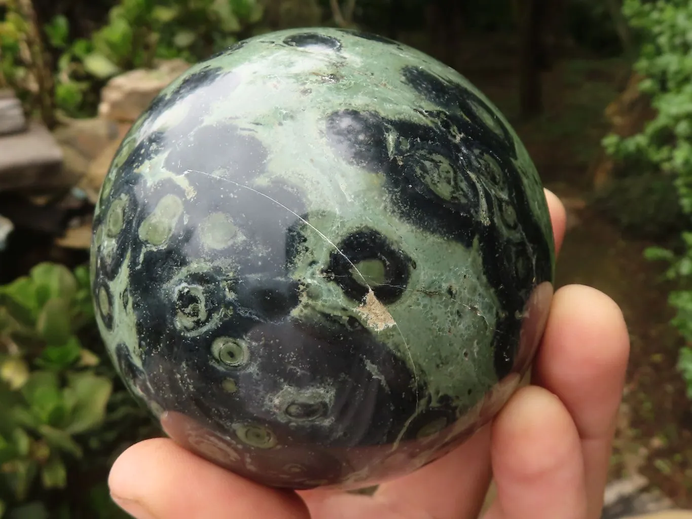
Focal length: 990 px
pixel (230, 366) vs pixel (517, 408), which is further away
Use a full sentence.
Depth comparison of pixel (230, 366) and pixel (517, 408): the farther is pixel (517, 408).
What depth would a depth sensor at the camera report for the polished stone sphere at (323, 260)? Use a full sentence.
From the lens, the polished stone sphere at (323, 260) is about 15.4 cm away.
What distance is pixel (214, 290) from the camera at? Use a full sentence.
The depth of pixel (214, 290) is 15.6 cm.
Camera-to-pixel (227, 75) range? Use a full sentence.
As far as I can tell, pixel (227, 75) is 17.0 cm from the camera.
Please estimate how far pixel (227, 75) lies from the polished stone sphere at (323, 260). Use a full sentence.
The distance of pixel (227, 75) from the polished stone sphere at (323, 260) is about 3.9 cm.
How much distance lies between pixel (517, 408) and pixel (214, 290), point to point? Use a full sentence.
Taking depth into account, pixel (517, 408) and pixel (214, 290) are 6.3 cm apart.
